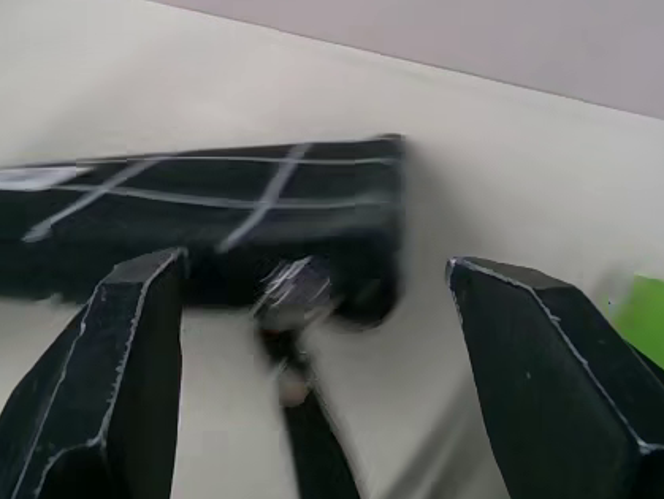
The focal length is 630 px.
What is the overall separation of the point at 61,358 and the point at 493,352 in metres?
0.058

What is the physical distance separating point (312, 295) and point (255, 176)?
5.0cm

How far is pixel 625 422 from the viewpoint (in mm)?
65

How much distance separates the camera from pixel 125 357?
6.6 cm

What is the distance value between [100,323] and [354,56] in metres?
0.216

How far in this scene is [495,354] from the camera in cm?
9.1

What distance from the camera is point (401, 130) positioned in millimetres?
229

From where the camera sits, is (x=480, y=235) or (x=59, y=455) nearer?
(x=59, y=455)

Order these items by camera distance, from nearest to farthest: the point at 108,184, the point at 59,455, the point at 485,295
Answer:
the point at 59,455
the point at 485,295
the point at 108,184

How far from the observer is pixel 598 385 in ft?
0.223

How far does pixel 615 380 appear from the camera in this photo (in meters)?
0.069

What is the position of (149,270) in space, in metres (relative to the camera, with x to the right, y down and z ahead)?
(-0.025, 0.003, 0.083)

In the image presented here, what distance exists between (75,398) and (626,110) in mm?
212

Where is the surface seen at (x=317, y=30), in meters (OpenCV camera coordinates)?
(-0.006, -0.100, 0.281)

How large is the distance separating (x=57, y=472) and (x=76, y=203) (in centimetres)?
9.3

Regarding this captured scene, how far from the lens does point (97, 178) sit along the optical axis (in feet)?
0.511

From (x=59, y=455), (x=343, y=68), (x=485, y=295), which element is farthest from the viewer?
(x=343, y=68)

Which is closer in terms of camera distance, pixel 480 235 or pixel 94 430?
pixel 94 430

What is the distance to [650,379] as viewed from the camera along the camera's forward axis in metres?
0.070

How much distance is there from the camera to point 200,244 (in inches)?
4.43

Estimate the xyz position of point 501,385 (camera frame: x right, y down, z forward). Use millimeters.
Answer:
(22, 18, 88)

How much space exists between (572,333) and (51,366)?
0.189 ft

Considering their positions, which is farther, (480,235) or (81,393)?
(480,235)
